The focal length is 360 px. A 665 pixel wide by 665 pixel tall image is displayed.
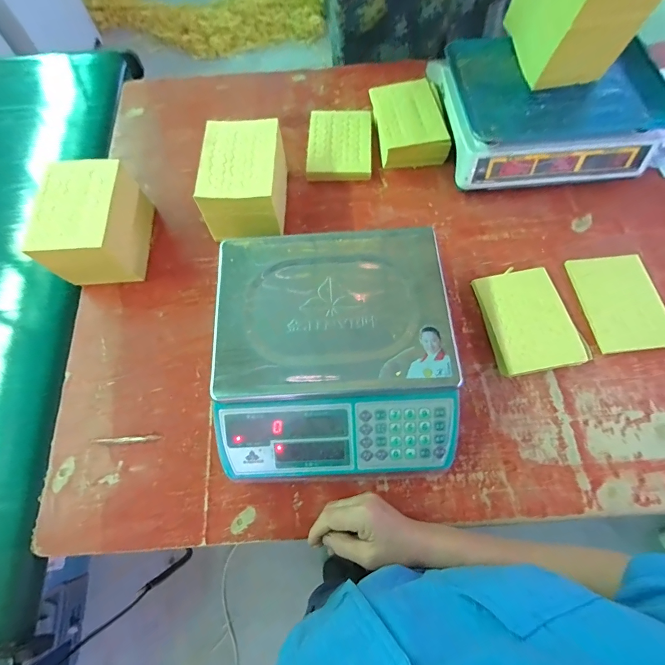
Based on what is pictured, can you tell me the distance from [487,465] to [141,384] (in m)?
0.504

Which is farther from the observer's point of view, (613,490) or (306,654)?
(613,490)

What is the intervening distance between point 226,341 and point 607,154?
2.187 ft

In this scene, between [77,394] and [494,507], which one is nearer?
[494,507]

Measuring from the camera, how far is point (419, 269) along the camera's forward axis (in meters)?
0.477

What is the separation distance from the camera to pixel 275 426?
0.436m

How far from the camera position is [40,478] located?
18.90 inches

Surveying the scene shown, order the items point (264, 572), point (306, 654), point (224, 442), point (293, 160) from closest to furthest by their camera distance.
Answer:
point (306, 654), point (224, 442), point (293, 160), point (264, 572)

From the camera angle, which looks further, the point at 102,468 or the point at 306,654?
the point at 102,468

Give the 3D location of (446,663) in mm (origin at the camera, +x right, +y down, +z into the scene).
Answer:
(69, 202, 209)

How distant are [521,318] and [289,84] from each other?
25.24 inches

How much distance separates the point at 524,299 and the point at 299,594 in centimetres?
116.8

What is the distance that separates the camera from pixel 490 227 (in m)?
0.618

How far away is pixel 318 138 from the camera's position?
2.246ft

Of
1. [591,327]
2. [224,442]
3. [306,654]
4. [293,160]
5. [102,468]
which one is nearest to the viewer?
[306,654]

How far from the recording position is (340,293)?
46.5cm

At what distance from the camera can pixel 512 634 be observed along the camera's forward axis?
0.718 ft

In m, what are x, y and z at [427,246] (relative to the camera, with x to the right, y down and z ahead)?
(0.125, -0.113, 0.488)

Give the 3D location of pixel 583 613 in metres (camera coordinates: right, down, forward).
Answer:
(0.159, 0.178, 0.221)

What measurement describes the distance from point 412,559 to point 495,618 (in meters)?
0.143

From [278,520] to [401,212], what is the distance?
1.715ft

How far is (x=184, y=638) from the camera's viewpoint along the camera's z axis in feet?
3.410

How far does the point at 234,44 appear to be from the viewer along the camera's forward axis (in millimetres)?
2108
